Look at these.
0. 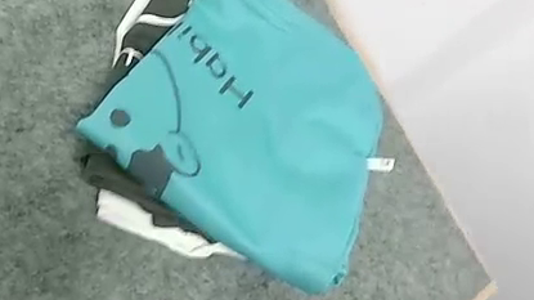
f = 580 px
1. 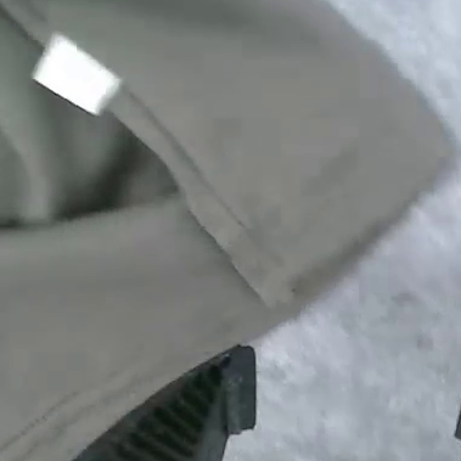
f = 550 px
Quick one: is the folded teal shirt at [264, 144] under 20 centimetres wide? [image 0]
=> yes
